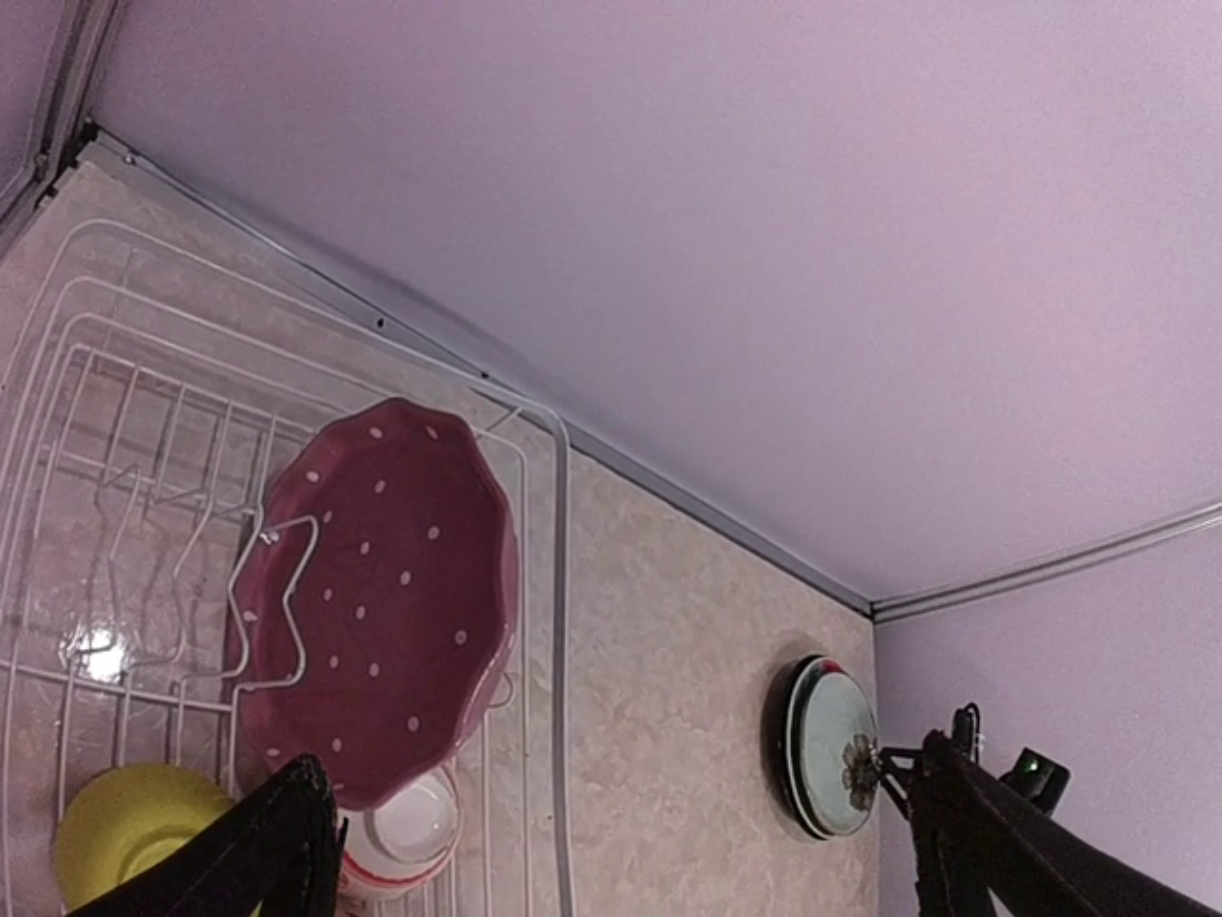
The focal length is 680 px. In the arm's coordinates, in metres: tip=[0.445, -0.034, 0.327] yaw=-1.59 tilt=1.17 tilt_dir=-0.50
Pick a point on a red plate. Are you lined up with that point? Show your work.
Red plate: pixel (405, 597)
Going straight down, the gripper lands at: (183, 758)
Offset right in the image ≈ 0.062 m
Offset up in the image ≈ 0.084 m
Image right, in the arm's axes = (cos(yaw), sin(yaw)) = (cos(-1.59), sin(-1.59)) = (-0.019, -1.000)
Image up, in the arm's axes = (-sin(yaw), cos(yaw)) = (1.000, -0.019)
Move = offset right × image right + offset up × image up = 0.062 × (-0.019, -1.000) + 0.084 × (1.000, -0.019) = (0.083, -0.064) m
Target = tip + move = (0.445, -0.034) + (0.083, -0.064) = (0.528, -0.098) m
Length of the move = √(0.083² + (-0.064)²) = 0.105 m
Lined up (within 0.02 m)? 0.105 ≥ 0.02, so no
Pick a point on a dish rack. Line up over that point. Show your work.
Dish rack: pixel (167, 381)
Going straight down, the gripper lands at: (183, 758)
Offset right in the image ≈ -0.059 m
Offset up in the image ≈ 0.202 m
Image right, in the arm's axes = (cos(yaw), sin(yaw)) = (cos(-1.59), sin(-1.59)) = (-0.019, -1.000)
Image up, in the arm's axes = (-sin(yaw), cos(yaw)) = (1.000, -0.019)
Move = offset right × image right + offset up × image up = -0.059 × (-0.019, -1.000) + 0.202 × (1.000, -0.019) = (0.203, 0.055) m
Target = tip + move = (0.445, -0.034) + (0.203, 0.055) = (0.648, 0.021) m
Length of the move = √(0.203² + 0.055²) = 0.210 m
Lined up before moving (within 0.02 m)? 0.210 ≥ 0.02, so no
